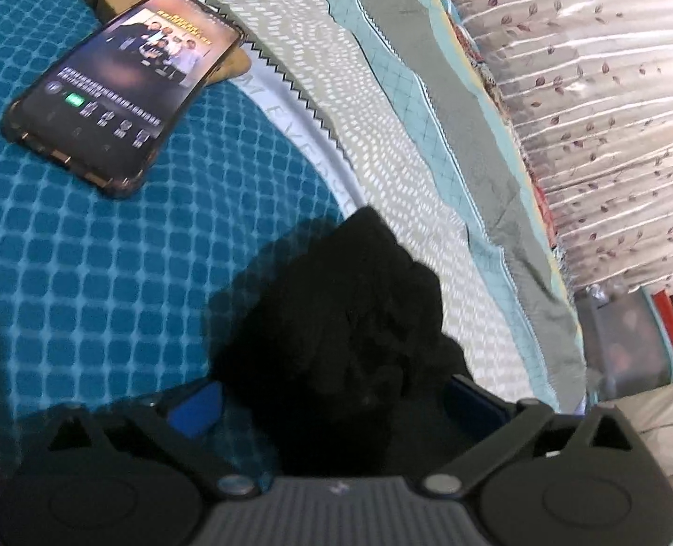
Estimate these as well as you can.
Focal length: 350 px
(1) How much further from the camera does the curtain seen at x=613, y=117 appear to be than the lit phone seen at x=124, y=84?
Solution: 82.1 cm
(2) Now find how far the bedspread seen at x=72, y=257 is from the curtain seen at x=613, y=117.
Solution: 157.4 cm
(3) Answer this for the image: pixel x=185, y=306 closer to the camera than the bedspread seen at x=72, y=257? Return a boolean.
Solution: false
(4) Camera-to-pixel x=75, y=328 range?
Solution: 9.4 cm
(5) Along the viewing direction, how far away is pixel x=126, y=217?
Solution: 12.2 cm
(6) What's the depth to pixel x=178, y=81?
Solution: 15.1 cm
